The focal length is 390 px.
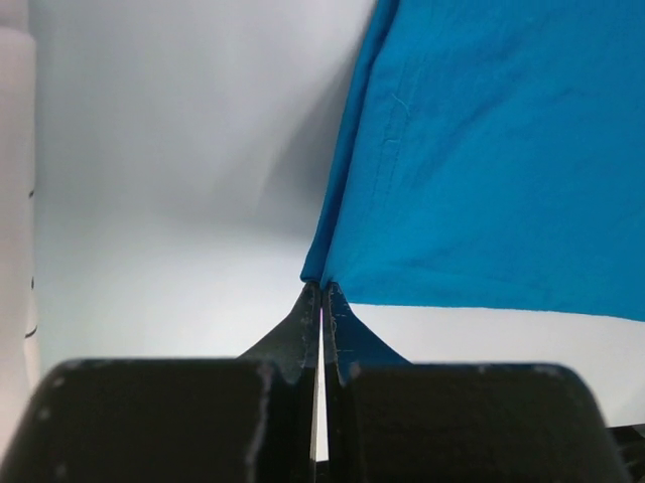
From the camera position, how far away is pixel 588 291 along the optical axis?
0.780ft

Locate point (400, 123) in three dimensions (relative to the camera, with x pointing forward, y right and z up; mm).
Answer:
(153, 29, 47)

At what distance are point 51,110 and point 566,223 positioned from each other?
9.02 inches

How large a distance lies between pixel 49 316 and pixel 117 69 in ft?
0.334

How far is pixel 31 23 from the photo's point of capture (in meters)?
0.111

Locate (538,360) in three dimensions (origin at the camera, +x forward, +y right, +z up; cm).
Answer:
(28.1, 15.3, -8.4)

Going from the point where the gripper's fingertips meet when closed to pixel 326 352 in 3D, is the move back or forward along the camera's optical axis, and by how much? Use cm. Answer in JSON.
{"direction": "back", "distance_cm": 6.4}

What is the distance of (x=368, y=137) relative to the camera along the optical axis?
151 millimetres

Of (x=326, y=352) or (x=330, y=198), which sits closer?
(x=326, y=352)

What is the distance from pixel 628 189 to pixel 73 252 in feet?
0.857

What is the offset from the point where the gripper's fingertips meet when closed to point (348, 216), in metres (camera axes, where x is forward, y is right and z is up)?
(0.009, 0.011, 0.029)

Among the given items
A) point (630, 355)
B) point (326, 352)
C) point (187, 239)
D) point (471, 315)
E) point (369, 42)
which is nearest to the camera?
point (326, 352)

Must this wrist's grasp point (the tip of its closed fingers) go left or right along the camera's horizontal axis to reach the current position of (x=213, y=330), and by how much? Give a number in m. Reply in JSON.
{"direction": "left", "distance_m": 0.051}

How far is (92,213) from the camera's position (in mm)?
142

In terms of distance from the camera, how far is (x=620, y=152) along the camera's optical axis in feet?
0.619

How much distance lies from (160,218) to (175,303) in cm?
4.1

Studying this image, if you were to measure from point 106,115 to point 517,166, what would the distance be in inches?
6.51

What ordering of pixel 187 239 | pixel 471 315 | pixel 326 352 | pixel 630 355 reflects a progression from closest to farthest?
pixel 326 352 → pixel 187 239 → pixel 471 315 → pixel 630 355

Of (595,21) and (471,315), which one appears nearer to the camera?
(595,21)

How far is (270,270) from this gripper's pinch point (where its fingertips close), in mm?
36

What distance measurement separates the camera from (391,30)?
13.4 cm

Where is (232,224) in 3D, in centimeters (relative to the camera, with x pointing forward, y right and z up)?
(16.0, -3.8, 0.8)

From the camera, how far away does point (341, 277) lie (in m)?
0.165

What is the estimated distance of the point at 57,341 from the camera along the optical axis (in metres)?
0.164

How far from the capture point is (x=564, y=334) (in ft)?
0.900

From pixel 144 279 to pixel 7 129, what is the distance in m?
0.077

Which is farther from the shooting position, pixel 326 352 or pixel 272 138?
pixel 272 138
